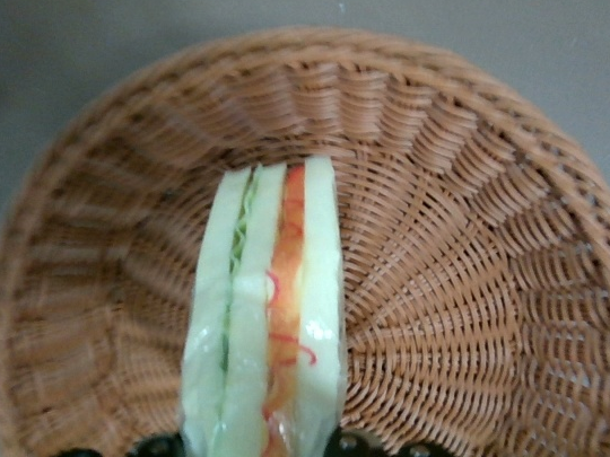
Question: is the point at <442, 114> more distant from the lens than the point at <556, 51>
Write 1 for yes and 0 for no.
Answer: 0

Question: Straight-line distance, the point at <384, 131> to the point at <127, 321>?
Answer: Around 6.5 inches, point to point.

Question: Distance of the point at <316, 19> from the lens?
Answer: The point at <316, 19> sits about 8.8 inches away.

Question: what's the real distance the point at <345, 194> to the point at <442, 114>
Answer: It's about 2.3 inches.

